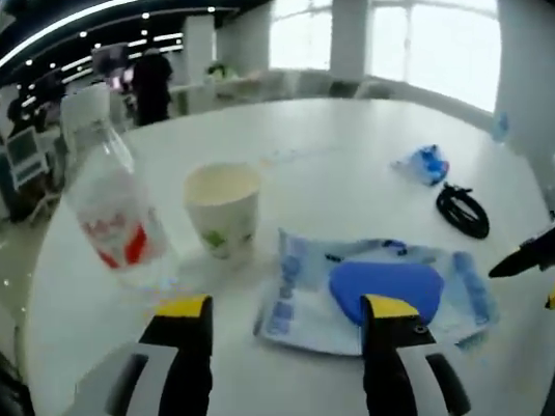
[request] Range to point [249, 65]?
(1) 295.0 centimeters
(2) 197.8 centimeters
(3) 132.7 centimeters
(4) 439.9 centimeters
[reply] 4
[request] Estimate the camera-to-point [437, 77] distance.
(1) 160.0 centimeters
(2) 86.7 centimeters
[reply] 1
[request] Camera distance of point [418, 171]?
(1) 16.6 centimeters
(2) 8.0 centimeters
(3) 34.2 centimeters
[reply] 3
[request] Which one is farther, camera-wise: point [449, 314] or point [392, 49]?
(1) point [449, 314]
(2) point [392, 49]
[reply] 2
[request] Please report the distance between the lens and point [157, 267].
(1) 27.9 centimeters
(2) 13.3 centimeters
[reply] 2
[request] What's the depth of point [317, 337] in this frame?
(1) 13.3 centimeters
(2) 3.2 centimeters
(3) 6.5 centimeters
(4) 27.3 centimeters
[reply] 1
